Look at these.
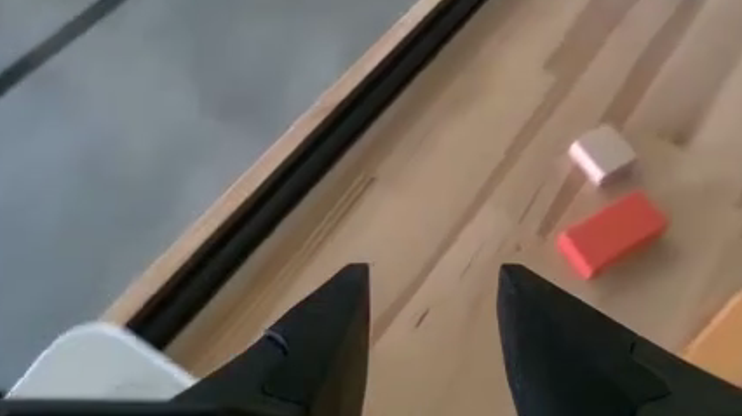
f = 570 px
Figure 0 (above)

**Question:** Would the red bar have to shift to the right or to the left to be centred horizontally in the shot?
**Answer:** left

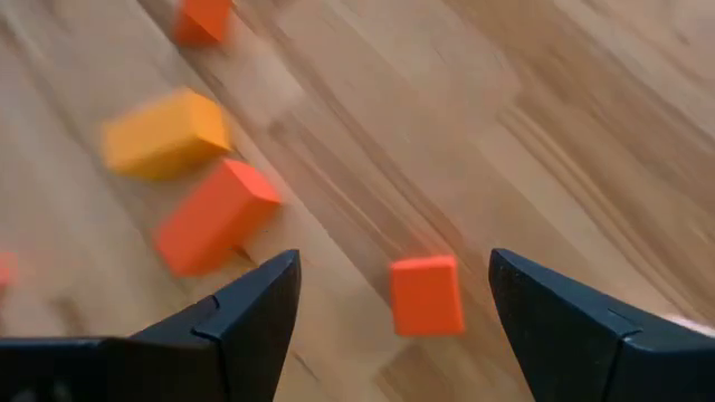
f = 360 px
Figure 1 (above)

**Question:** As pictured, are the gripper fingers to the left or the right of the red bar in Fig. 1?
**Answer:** right

